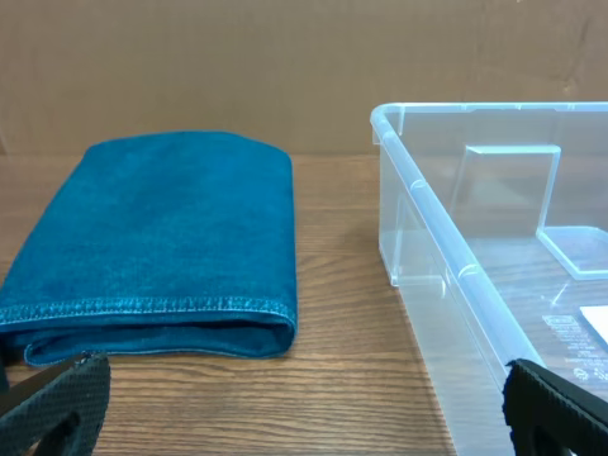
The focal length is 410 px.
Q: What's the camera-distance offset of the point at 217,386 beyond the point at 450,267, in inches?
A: 3.7 in
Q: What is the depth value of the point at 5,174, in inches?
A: 21.8 in
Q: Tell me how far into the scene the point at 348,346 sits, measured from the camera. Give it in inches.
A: 12.1 in
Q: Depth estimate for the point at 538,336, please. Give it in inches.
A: 12.3 in
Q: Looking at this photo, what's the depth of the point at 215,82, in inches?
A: 22.1 in
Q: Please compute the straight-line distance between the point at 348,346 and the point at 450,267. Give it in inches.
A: 5.7 in
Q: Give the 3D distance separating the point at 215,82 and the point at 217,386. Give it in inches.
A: 16.5 in
